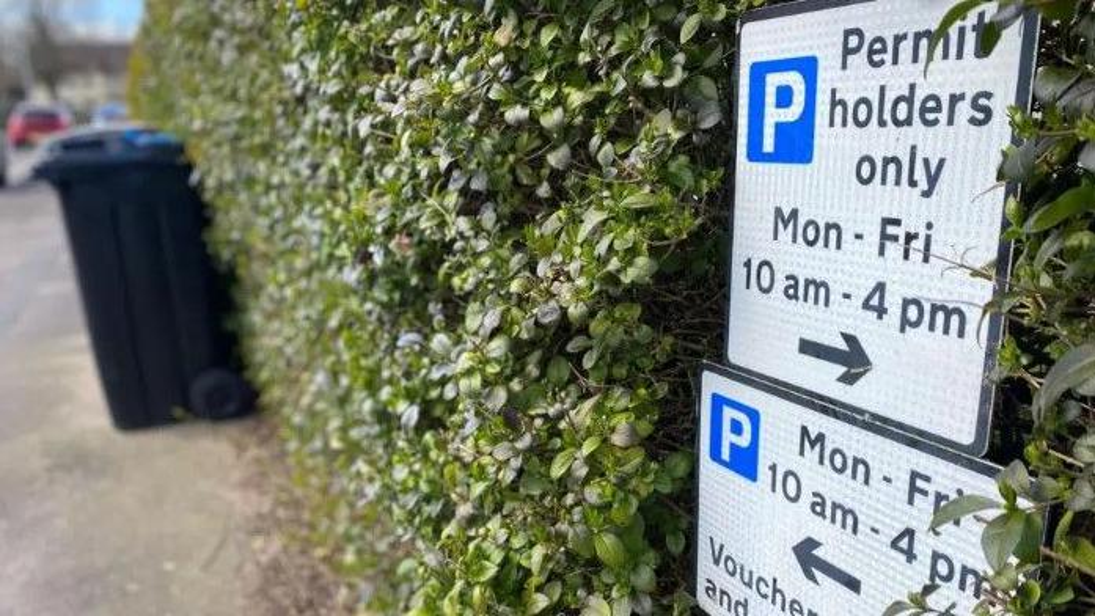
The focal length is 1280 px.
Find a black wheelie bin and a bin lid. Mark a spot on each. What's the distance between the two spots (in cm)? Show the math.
Black wheelie bin: pixel (145, 275), depth ≈ 438.8 cm
Bin lid: pixel (107, 151), depth ≈ 433.5 cm
Offset in the image plane ≈ 43.2 cm
Depth offset = 438.8 - 433.5 = 5.3 cm
Straight-line distance = sqrt(offset in the image plane^2 + depth offset^2) = sqrt(43.2^2 + 5.3^2) = 43.5 cm
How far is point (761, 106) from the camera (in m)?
1.956
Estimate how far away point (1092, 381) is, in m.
1.672
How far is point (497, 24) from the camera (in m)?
2.203
